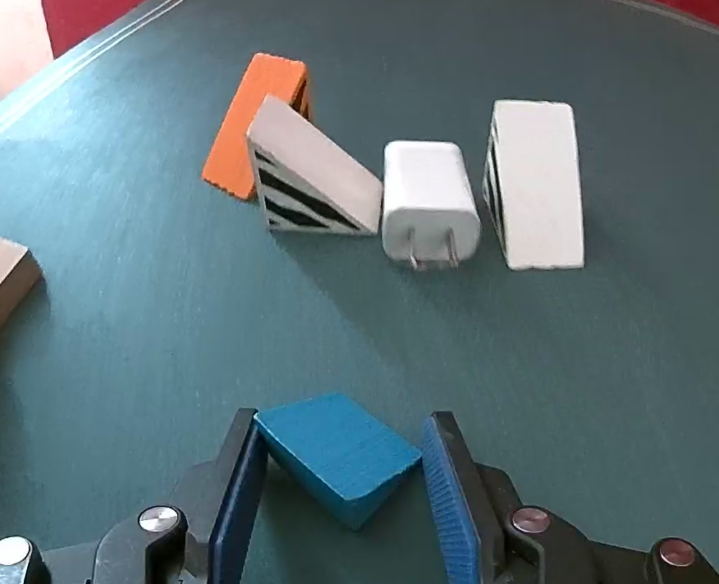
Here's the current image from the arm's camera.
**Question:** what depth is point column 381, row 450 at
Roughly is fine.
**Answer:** 5 inches.

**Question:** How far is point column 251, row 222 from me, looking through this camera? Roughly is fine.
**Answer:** 7 inches.

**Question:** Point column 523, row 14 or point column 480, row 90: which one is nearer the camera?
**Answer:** Point column 480, row 90.

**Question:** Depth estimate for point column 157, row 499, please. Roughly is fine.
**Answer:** 5 inches.

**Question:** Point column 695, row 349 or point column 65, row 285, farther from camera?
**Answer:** Point column 65, row 285.

